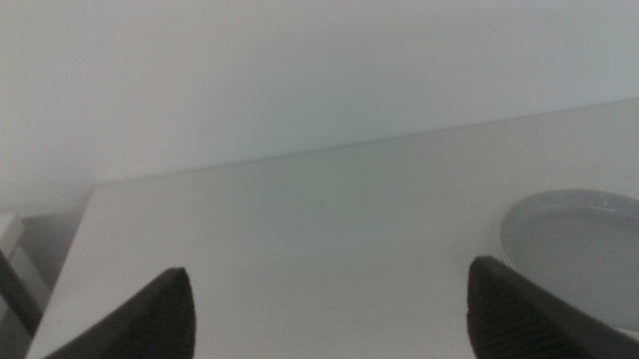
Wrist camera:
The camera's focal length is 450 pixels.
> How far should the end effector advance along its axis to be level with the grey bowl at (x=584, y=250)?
Still 11.6 inches.
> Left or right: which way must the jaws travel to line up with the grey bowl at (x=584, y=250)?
Right, I think.
